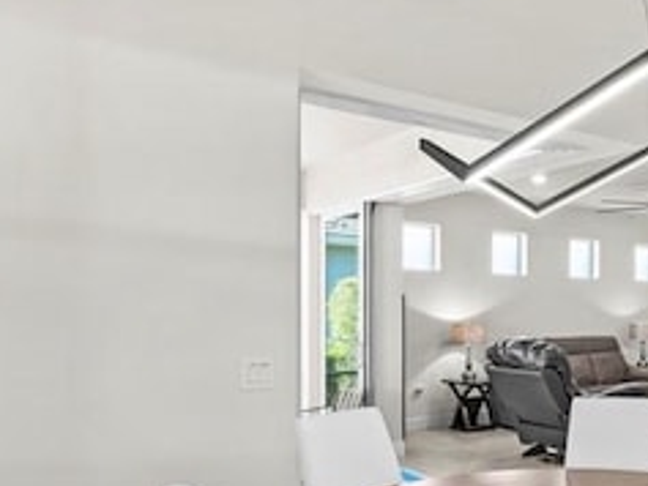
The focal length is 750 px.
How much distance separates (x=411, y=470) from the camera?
19.7 feet

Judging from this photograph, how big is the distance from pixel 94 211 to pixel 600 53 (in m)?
2.41

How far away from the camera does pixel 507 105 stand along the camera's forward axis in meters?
4.47

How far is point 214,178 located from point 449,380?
599cm

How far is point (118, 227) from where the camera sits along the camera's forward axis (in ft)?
9.07

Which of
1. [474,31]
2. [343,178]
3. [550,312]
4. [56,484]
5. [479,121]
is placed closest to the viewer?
[56,484]

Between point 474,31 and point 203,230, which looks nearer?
point 203,230

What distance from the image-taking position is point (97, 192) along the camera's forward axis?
9.01 feet

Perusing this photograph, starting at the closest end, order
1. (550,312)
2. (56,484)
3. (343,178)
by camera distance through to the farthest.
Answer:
(56,484) → (343,178) → (550,312)

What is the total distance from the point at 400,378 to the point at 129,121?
542 centimetres

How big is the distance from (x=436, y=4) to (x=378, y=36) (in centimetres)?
34

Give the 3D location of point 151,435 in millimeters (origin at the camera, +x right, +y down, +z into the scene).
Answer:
(-540, 665, 2758)

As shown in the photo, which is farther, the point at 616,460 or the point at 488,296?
the point at 488,296

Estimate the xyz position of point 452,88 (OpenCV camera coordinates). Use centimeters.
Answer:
(73, -85, 415)

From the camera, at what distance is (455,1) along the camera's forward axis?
3198 mm

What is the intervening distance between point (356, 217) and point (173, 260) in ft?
17.4

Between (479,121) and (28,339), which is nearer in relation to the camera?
(28,339)

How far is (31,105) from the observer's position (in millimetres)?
2693

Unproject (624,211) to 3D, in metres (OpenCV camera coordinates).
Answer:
(4.02, -0.44, 9.39)

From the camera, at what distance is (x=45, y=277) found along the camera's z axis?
8.73 feet

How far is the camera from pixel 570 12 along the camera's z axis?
10.4 feet

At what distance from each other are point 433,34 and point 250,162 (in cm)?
109

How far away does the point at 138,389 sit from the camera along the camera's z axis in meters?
2.75
